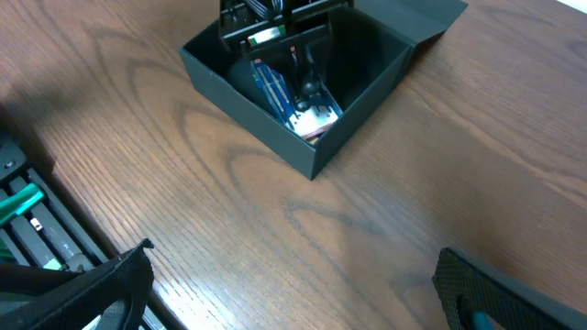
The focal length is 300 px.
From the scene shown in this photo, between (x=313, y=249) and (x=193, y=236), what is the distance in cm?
12.8

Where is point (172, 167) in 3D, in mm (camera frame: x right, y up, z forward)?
(-140, -4, 353)

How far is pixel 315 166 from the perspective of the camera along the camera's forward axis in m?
0.317

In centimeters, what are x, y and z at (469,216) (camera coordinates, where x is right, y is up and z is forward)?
(20.1, -6.0, 33.2)

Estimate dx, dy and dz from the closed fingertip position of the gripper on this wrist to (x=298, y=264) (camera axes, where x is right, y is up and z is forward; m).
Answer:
(0.008, -0.070, 0.214)

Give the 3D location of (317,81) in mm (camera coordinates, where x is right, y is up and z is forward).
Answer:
(27, 82, 296)

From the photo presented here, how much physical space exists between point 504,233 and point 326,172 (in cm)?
20.6

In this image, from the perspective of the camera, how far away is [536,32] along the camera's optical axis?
46.2 centimetres

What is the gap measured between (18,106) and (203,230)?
1.006 feet

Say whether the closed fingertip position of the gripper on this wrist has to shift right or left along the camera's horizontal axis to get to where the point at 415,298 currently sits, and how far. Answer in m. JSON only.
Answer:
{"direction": "right", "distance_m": 0.125}

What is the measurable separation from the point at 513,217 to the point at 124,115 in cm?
48.5

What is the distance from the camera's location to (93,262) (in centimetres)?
29.3

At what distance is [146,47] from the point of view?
1.426ft

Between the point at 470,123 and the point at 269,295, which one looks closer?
the point at 269,295

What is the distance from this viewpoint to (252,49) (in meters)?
0.234

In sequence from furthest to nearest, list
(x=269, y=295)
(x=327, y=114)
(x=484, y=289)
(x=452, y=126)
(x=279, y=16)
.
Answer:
(x=452, y=126)
(x=327, y=114)
(x=269, y=295)
(x=279, y=16)
(x=484, y=289)

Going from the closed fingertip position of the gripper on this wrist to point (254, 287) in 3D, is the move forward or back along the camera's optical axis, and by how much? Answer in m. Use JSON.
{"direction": "forward", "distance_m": 0.204}

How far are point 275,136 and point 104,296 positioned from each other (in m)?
0.255

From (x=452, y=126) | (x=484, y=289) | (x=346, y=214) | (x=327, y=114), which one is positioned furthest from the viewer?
(x=452, y=126)

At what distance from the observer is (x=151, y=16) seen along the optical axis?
1.512ft

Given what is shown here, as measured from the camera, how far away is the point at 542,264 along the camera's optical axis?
1.022 feet

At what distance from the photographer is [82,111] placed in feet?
1.263

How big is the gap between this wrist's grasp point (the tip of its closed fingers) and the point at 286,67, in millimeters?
222

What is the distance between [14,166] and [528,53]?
0.690m

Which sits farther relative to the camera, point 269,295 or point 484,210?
point 484,210

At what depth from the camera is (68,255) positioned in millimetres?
290

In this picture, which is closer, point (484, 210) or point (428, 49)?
point (484, 210)
